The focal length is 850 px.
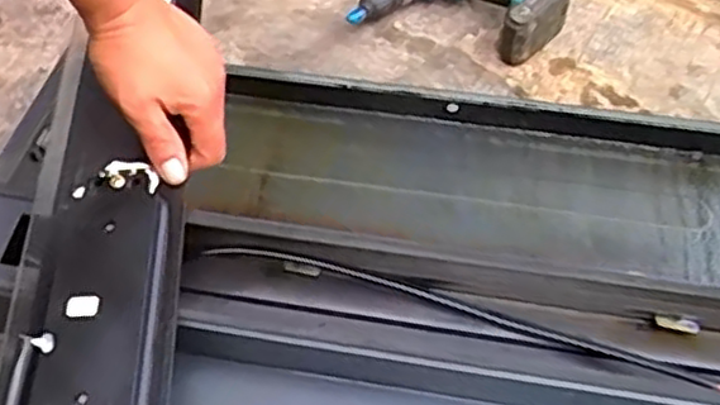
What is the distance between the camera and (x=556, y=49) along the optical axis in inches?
44.71

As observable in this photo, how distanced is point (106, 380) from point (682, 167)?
79.7 centimetres

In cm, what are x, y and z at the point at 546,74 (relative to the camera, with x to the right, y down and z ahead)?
(23.3, -16.3, 108.7)

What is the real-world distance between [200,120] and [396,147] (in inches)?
20.18

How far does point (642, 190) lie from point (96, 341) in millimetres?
729

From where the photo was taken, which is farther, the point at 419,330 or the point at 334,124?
the point at 334,124

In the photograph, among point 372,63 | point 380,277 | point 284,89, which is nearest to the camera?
point 380,277

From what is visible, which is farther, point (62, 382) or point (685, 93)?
point (685, 93)

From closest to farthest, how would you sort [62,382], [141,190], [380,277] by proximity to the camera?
[62,382] → [141,190] → [380,277]

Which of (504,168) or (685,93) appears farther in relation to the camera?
(685,93)

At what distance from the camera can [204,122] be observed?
19.26 inches

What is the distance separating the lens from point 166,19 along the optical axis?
0.49 m

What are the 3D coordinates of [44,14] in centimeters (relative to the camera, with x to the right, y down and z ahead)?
(-41.2, -24.5, 106.8)

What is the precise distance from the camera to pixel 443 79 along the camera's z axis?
1081mm

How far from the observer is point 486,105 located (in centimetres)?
98.0

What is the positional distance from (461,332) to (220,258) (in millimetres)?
156

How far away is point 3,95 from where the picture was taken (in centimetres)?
100.0

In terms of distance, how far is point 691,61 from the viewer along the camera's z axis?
1124mm

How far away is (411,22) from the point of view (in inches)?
43.88

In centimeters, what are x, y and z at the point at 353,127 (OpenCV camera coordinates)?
(-0.8, -8.8, 98.3)

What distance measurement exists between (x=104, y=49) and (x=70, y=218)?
99 millimetres

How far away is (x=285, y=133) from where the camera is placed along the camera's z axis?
3.180 feet

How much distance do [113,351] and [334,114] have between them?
1.959 feet
